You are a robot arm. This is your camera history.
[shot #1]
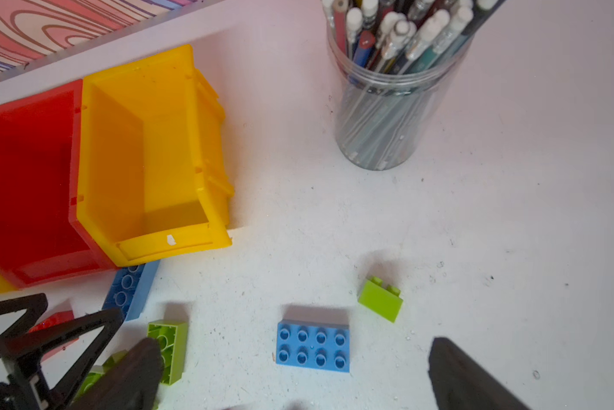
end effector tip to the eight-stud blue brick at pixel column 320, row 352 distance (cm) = 18
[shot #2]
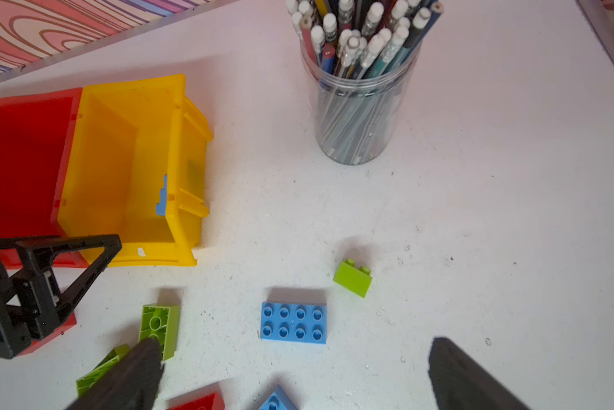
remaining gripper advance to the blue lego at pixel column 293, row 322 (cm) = 13
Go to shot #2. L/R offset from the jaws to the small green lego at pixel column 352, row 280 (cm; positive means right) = +6
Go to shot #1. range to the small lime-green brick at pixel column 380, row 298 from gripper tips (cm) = 17
